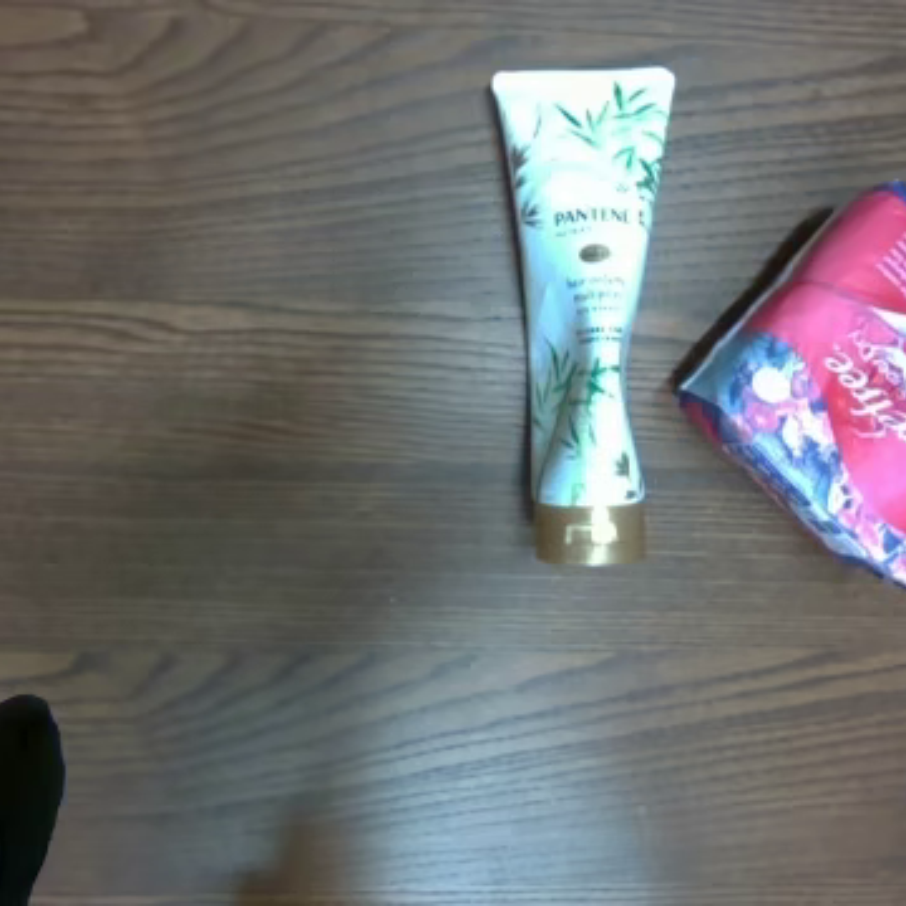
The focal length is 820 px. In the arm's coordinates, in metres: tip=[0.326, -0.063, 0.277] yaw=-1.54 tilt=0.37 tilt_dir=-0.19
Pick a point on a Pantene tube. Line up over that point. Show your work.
Pantene tube: at (585, 117)
Going straight down, the gripper lands at: (415, 471)
Offset right in the picture ≈ 0.070 m
Offset up in the picture ≈ 0.153 m
Picture right, in the arm's axes = (cos(yaw), sin(yaw)) = (cos(-1.54), sin(-1.54)) = (0.031, -1.000)
Picture up, in the arm's axes = (-sin(yaw), cos(yaw)) = (1.000, 0.031)
Move = offset right × picture right + offset up × picture up = 0.070 × (0.031, -1.000) + 0.153 × (1.000, 0.031) = (0.155, -0.065) m
Target = tip + move = (0.326, -0.063) + (0.155, -0.065) = (0.481, -0.128) m
Length of the move = √(0.155² + (-0.065)²) = 0.168 m
Lined up before the move (within 0.02 m)? 0.168 ≥ 0.02, so no
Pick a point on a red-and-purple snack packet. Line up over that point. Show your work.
Red-and-purple snack packet: at (887, 391)
Going straight down, the gripper lands at: (415, 471)
Offset right in the picture ≈ 0.185 m
Offset up in the picture ≈ 0.040 m
Picture right, in the arm's axes = (cos(yaw), sin(yaw)) = (cos(-1.54), sin(-1.54)) = (0.031, -1.000)
Picture up, in the arm's axes = (-sin(yaw), cos(yaw)) = (1.000, 0.031)
Move = offset right × picture right + offset up × picture up = 0.185 × (0.031, -1.000) + 0.040 × (1.000, 0.031) = (0.046, -0.184) m
Target = tip + move = (0.326, -0.063) + (0.046, -0.184) = (0.372, -0.247) m
Length of the move = √(0.046² + (-0.184)²) = 0.190 m
Lined up before the move (within 0.02 m)? 0.190 ≥ 0.02, so no
